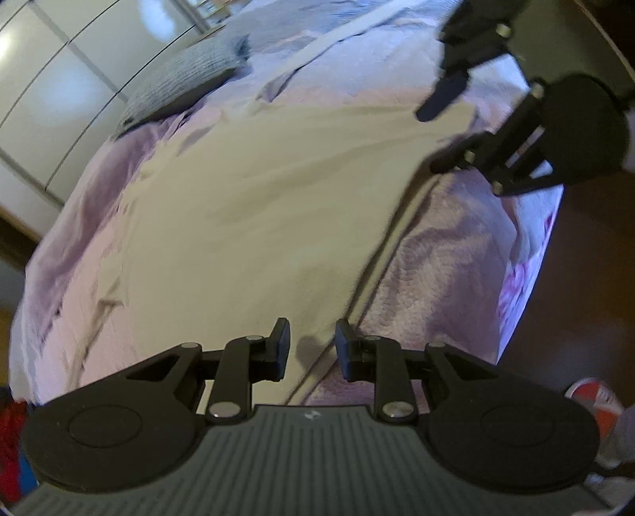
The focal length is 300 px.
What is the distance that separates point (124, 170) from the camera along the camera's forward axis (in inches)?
24.60

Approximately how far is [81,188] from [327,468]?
0.834m

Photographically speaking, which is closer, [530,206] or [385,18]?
[530,206]

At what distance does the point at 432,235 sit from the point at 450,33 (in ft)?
0.402

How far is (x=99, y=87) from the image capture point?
4.471ft

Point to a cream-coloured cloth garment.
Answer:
[270,206]

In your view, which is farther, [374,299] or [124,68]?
[124,68]

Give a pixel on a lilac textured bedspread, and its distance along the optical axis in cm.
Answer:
(444, 254), 16.1 cm

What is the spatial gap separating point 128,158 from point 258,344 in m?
0.765

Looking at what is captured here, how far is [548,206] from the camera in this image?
0.782 feet

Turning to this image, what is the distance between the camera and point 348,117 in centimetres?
28.0

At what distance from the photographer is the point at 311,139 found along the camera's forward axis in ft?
0.912

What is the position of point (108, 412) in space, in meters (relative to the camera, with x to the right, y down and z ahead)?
(-0.049, 0.036, 0.050)

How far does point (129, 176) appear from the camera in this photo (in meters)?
0.639

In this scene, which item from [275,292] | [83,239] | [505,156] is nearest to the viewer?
[505,156]

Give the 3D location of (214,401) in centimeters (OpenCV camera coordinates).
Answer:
(-2.5, 3.4, 6.4)

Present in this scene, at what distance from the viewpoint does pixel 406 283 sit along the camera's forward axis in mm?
161

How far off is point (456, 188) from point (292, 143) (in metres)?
0.177

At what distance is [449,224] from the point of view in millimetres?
165
